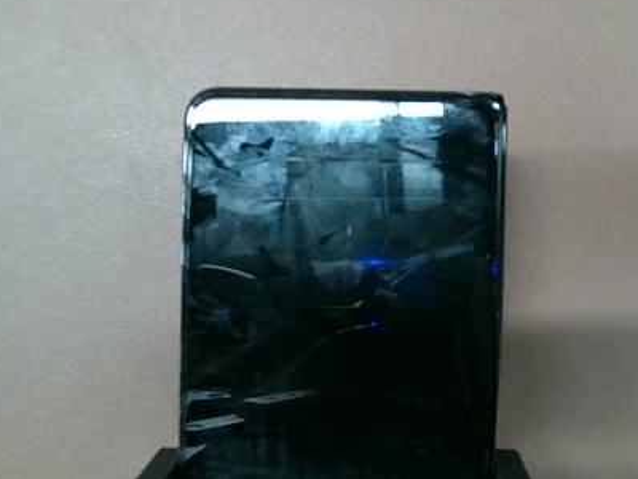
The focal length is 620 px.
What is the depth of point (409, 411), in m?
0.135
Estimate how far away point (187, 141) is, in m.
0.136
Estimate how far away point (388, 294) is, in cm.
13.5
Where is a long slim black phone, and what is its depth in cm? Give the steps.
Position in the image: (345, 208)
Endpoints: (183, 349), (497, 354)
Size in the image = sqrt((497 - 183)**2 + (354 - 349)**2) = 314 px
Physical size ~ 6.9 cm
Depth = focal length * physical size / size in the image = 620 * 6.9 / 314 = 13.6 cm
